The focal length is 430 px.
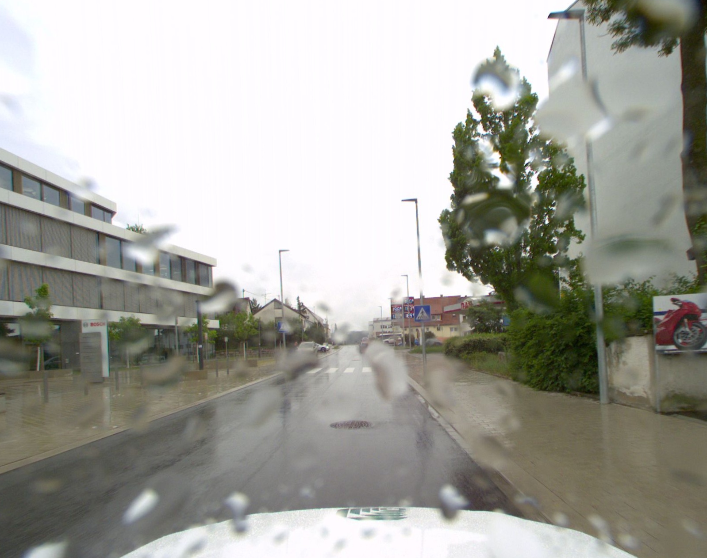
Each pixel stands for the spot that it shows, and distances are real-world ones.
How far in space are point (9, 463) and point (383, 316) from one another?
15229 mm

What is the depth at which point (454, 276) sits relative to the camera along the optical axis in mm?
19206

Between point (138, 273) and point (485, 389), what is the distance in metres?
43.5

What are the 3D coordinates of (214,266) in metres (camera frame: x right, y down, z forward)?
(-18.85, -1.45, 60.17)

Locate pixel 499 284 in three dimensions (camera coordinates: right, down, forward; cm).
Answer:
(720, 33, 2104)

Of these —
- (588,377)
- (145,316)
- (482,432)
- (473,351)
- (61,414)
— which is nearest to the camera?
(482,432)

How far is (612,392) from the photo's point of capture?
8.38m

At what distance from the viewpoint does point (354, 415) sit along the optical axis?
887cm

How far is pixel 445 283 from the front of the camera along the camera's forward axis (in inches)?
759

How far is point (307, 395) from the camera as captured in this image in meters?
28.7

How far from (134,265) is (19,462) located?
148 feet

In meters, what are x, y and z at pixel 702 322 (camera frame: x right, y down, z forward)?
(6.00, 0.74, 7.16)

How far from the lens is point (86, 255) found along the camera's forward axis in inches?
1612

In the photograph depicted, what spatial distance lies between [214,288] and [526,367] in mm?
52770

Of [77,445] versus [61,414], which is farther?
[61,414]

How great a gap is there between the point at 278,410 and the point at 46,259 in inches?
941

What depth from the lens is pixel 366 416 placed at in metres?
8.59

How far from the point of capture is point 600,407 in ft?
28.4

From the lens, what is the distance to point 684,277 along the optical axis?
471 inches

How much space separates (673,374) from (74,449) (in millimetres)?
9972

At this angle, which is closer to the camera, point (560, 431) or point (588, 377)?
point (560, 431)

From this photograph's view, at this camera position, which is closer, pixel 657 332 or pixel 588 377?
pixel 657 332

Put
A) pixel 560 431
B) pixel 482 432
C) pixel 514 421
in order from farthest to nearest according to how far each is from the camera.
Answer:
pixel 514 421, pixel 482 432, pixel 560 431
